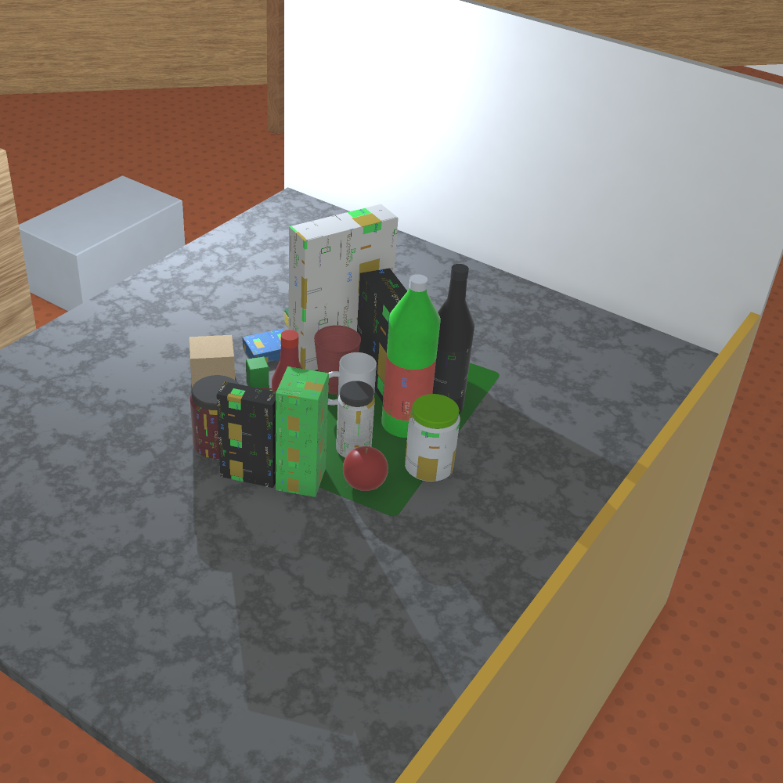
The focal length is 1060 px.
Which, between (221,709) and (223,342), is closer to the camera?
(221,709)

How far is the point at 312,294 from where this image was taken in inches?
77.15

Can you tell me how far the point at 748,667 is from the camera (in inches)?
99.09

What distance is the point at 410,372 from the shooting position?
1.840m

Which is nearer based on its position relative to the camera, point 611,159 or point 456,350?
point 456,350

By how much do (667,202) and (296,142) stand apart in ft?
3.085

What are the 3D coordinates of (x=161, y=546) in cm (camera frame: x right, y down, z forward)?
(-36.4, 24.5, 168.4)

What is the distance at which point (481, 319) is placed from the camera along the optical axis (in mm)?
2256

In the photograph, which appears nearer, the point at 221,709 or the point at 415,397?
the point at 221,709

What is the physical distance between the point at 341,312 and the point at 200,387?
350 mm

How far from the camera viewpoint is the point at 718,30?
18.243 ft

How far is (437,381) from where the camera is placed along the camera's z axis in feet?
6.371

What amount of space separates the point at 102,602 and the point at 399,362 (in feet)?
2.055

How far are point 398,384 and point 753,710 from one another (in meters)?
1.233

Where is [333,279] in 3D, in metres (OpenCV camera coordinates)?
(-0.107, -0.207, 1.969)

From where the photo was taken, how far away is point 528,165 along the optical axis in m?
2.247

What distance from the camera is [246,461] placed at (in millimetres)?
1782
